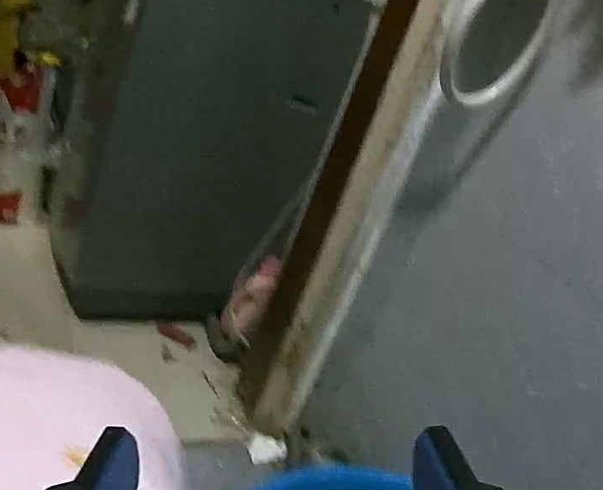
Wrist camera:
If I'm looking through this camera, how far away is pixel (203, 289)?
122.5 centimeters.
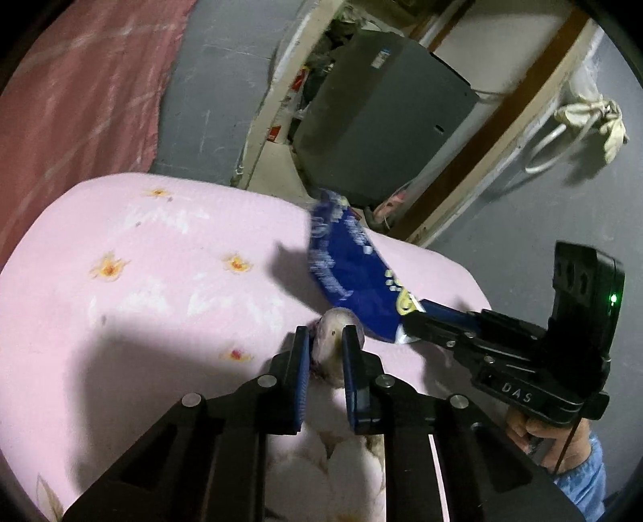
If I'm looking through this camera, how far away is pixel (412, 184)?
112.3 centimeters.
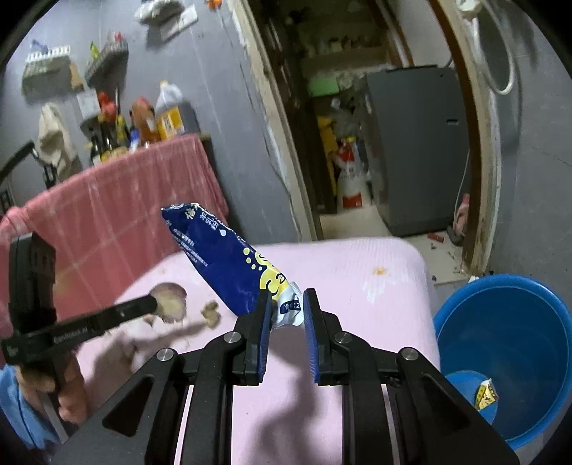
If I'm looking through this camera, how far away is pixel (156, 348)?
18.9 centimeters.
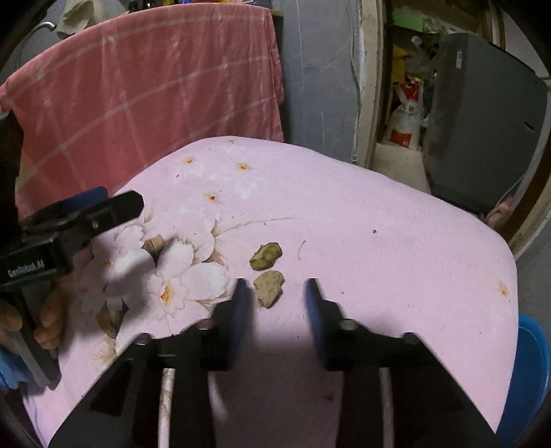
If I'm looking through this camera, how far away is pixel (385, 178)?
19.7 centimeters.
